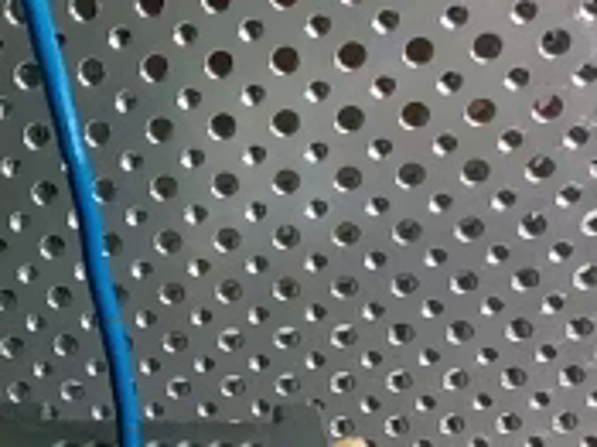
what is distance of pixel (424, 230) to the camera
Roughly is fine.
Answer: About 35 centimeters.
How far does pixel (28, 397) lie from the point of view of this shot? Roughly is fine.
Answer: About 37 centimeters.
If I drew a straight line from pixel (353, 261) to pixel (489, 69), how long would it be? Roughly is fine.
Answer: About 7 centimeters.
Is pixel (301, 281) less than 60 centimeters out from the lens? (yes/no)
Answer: Yes.
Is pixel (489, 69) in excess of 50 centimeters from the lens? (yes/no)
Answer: No.
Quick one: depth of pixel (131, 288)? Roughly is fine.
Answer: About 36 centimeters.
